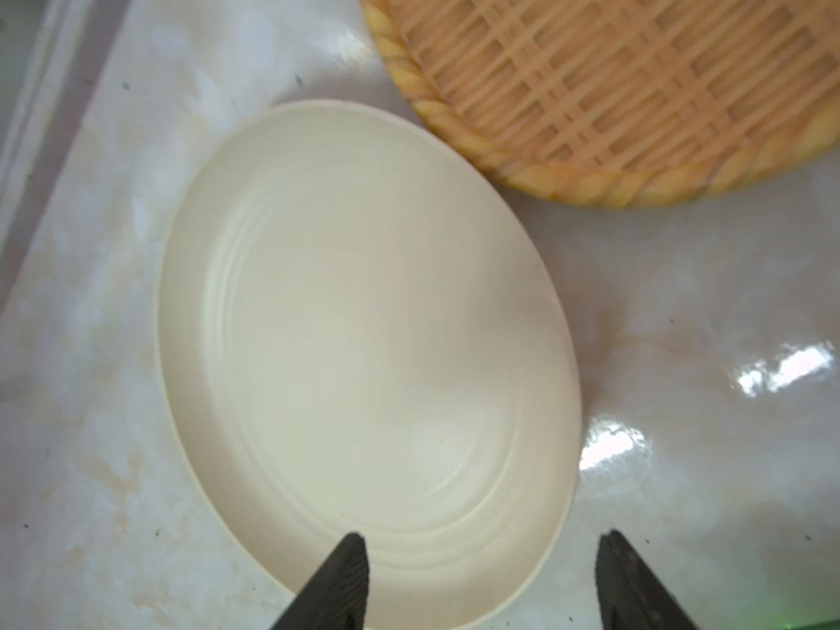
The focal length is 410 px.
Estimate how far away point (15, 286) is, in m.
0.284
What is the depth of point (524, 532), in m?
0.161
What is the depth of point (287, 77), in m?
0.170
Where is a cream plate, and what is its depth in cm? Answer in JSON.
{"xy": [366, 352], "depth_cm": 18.1}
